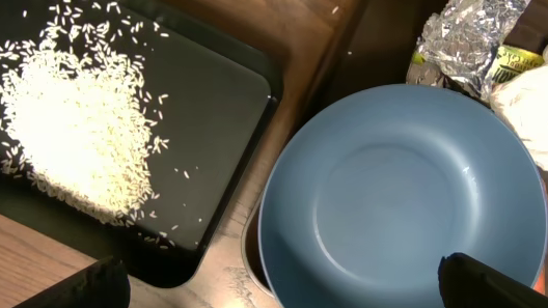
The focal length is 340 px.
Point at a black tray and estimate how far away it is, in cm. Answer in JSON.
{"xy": [218, 77], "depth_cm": 27.1}
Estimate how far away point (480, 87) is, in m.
0.25
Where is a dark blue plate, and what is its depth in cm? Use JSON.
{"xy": [405, 186], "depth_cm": 27.7}
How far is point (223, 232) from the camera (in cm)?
28.4
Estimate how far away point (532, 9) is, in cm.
27.1
